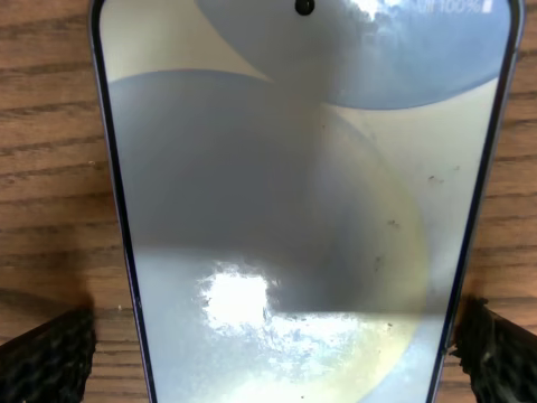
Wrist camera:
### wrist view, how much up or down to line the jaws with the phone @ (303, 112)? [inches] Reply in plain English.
In the eye-in-hand camera, the up/down gap between the gripper's aim and the phone @ (303, 112) is 2.2 inches up.

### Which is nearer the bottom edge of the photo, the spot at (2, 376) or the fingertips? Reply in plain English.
The spot at (2, 376) is nearer the bottom of the photo than the fingertips.

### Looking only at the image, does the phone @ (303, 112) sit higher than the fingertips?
Yes.

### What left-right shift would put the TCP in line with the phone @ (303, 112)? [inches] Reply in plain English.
I need to move sideways to line up with the phone @ (303, 112), and the move is 0.3 inches to the right.

